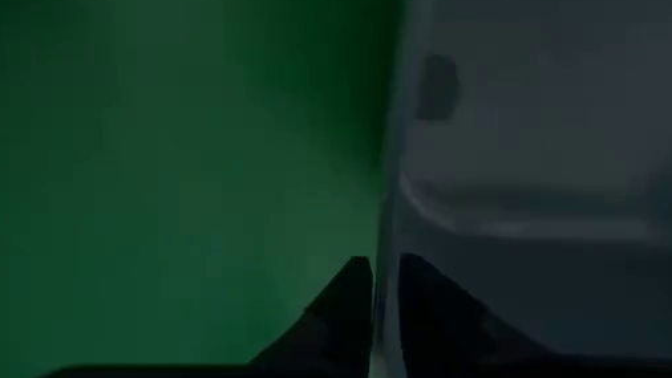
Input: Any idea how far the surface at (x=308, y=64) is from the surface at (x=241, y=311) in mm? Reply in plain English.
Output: Approximately 133 mm.
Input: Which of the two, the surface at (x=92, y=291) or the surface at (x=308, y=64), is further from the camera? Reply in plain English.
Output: It's the surface at (x=92, y=291).
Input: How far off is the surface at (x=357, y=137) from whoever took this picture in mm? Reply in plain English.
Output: It's roughly 200 mm from the lens.
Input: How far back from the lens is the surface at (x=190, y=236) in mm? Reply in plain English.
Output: The depth is 209 mm.
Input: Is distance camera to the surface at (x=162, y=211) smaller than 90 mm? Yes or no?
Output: no
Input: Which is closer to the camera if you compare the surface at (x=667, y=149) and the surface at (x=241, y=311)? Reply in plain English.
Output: Going with the surface at (x=667, y=149).
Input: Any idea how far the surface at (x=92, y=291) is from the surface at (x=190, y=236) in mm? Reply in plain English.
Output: Looks like 59 mm.
